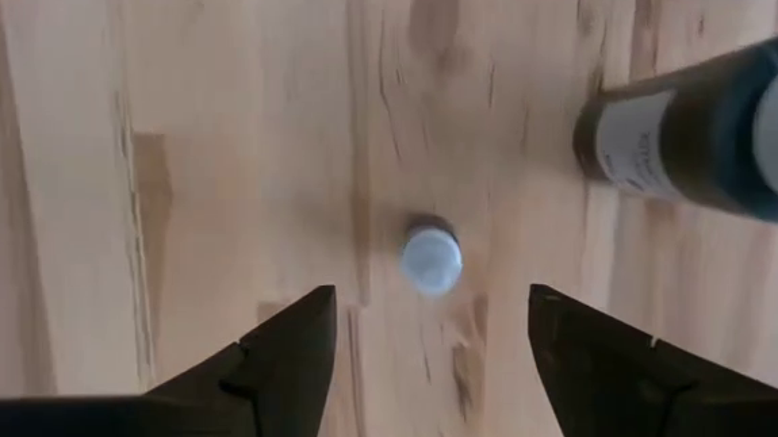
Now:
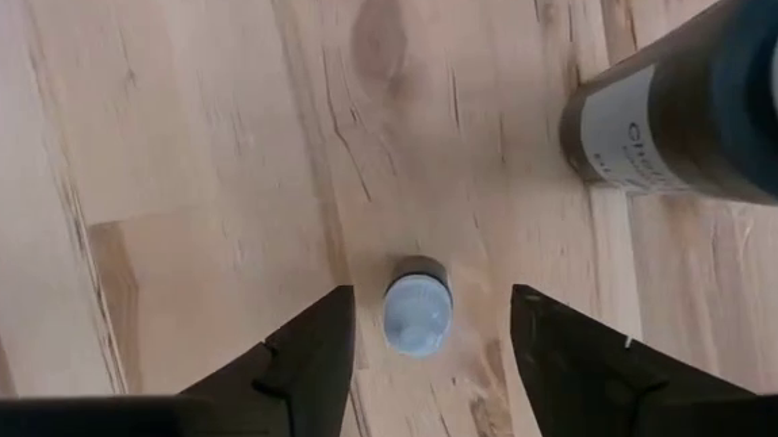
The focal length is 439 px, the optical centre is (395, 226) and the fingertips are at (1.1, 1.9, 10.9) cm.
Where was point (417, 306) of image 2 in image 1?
[438, 254]
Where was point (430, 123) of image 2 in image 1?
[466, 99]
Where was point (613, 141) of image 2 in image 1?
[623, 146]
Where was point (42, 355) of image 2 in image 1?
[71, 247]
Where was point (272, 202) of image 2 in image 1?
[311, 144]
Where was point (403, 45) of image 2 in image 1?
[456, 25]
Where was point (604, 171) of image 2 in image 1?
[608, 169]
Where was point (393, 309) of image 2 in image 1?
[416, 252]
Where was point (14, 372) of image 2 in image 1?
[41, 259]
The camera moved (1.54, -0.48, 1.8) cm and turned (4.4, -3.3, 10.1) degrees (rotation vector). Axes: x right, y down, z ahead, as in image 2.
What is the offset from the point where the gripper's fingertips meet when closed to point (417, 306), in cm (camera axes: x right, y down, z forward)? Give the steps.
Same point in image 1: (438, 254)
Lens distortion: small
Without the rotation = (438, 254) rotated by (-4.4, 3.3, -10.1) degrees = (471, 278)
Disparity in x = 471 - 417 = 54 px
Pixels from centre = 471 - 395 = 76 px
Depth = (focal length * move right - pixels from centre * move ahead) / disparity = (439 * 1.54 - 76 * 1.8) / 54 = (676.06 - 136.8) / 54 = 539.26 / 54 = 10.0 cm
Right of the camera = (x - centre x) * depth / focal length = (417 - 395) * 10.0 / 439 = 0.5 cm
Down from the camera = (y - centre y) * depth / focal length = (306 - 226) * 10.0 / 439 = 1.8 cm
From the fingertips = (right, down, depth) - fingertips = (0.5, 1.8, 10.0) - (1.1, 1.9, 10.9) = (-0.6, -0.1, -0.9) cm
Between the fingers? yes
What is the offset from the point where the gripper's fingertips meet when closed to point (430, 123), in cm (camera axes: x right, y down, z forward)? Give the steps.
Same point in image 1: (466, 99)
Lens distortion: small
Without the rotation = (466, 99) rotated by (-4.4, 3.3, -10.1) degrees = (470, 121)
Disparity in x = 470 - 430 = 40 px
Pixels from centre = 470 - 395 = 75 px
Depth = (focal length * move right - pixels from centre * move ahead) / disparity = (439 * 1.54 - 75 * 1.8) / 40 = (676.06 - 135) / 40 = 541.06 / 40 = 13.5 cm
Right of the camera = (x - centre x) * depth / focal length = (430 - 395) * 13.5 / 439 = 1.1 cm
Down from the camera = (y - centre y) * depth / focal length = (123 - 226) * 13.5 / 439 = -3.2 cm
From the fingertips = (right, down, depth) - fingertips = (1.1, -3.2, 13.5) - (1.1, 1.9, 10.9) = (0.0, -5.1, 2.6) cm
Between the fingers? no
